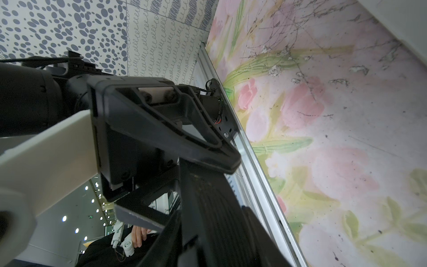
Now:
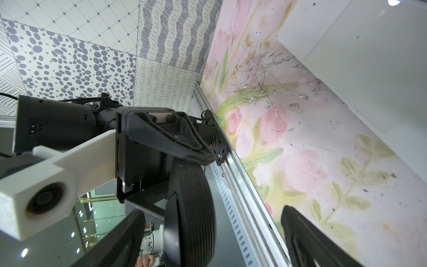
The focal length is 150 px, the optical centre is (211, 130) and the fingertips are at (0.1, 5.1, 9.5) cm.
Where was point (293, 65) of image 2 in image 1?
[349, 17]
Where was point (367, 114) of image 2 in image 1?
out of view
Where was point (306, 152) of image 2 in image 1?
[349, 149]
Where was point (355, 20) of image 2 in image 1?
out of view
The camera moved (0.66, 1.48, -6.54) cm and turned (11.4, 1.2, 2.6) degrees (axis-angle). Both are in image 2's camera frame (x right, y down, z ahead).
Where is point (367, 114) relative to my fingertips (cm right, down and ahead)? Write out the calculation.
Same point in image 1: out of view, so can't triangulate
Depth by eye ≈ 16.2 cm
Right of the camera ≈ 17.0 cm
Down from the camera ≈ -1.6 cm
Offset = (right, down, depth) − fingertips = (17.0, -1.6, 16.2) − (0.1, 5.1, 9.5) = (16.9, -6.7, 6.7) cm
Between the fingers? no
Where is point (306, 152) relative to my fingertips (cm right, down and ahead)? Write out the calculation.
Same point in image 1: (349, 149)
Lens distortion: small
With the camera's turn undone = (349, 149) rotated by (-11.4, -1.2, -2.6) degrees = (350, 173)
Parallax in x = 350 − 306 = 44 px
Pixels from centre = 350 − 211 = 139 px
Depth = (focal length × move right − pixels from centre × move ahead) / parallax = (150 × 0.66 − 139 × (-6.54)) / 44 = (99 − (-909.06)) / 44 = 1008.06 / 44 = 22.9 cm
Right of the camera ≈ 14.5 cm
Down from the camera ≈ 3.1 cm
Offset = (right, down, depth) − fingertips = (14.5, 3.1, 22.9) − (0.1, 5.1, 9.5) = (14.4, -2.0, 13.4) cm
Between the fingers? no
